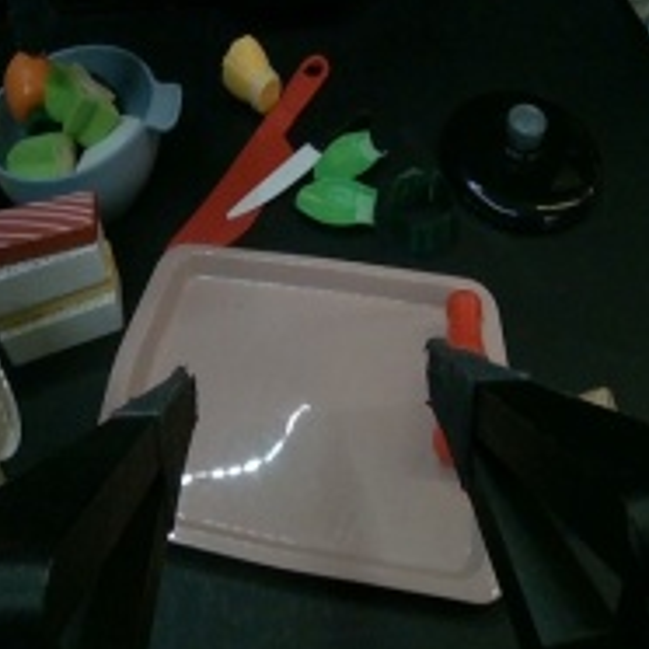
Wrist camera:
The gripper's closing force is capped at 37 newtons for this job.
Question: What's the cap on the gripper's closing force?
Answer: The closing force is capped at 37 newtons.

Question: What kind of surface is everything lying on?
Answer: A dark, blackish surface

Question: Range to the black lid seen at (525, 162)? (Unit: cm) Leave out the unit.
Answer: 38.8

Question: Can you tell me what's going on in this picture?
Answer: Dark gripper fingers reach over a pale pink tray, surrounded by what look like toy kitchen items, including a bowl of colourful pieces, knife-shaped objects and a black lid.

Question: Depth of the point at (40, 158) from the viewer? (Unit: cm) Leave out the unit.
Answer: 34.2

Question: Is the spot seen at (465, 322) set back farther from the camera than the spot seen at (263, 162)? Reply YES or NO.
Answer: NO

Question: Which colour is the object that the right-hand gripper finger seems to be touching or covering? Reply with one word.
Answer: Red

